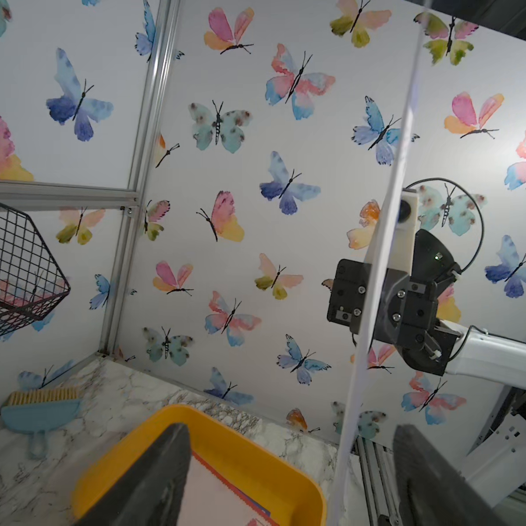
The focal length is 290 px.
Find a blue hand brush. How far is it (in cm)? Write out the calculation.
Pixel: (40, 410)
Endpoints: (11, 392), (58, 427)
Size in the image = √((58 - 11)² + (427 - 392)²) = 59 px
Physical size ≈ 11.7 cm
Depth = focal length × physical size / size in the image = 290 × 11.7 / 59 = 57.5 cm
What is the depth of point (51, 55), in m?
0.439
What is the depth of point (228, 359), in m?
0.808
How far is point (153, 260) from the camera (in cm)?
77.0
